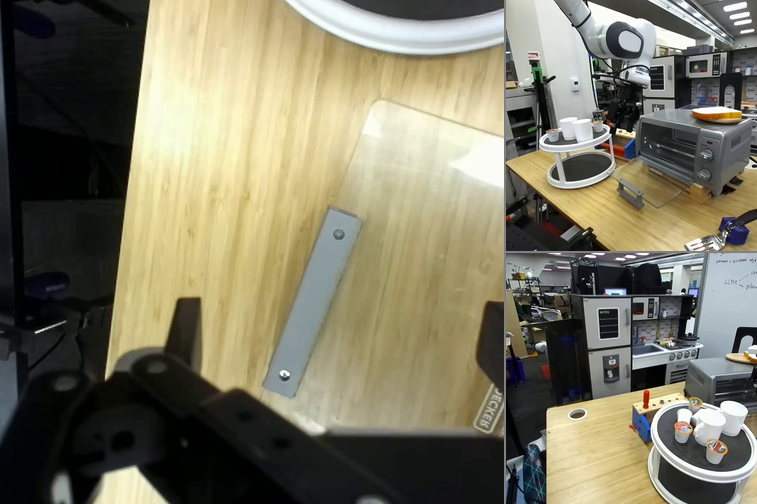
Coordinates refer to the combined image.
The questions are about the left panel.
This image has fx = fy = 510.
What's the end-to-end length of the grey handle at pixel column 311, row 305? Use a full sentence.
The real-world length of the grey handle at pixel column 311, row 305 comes to approximately 12.9 centimeters.
I'm about to grab the grey handle at pixel column 311, row 305. How wide is it? Use a full sentence.
The physical width of the grey handle at pixel column 311, row 305 comes out to 2.2 centimeters.
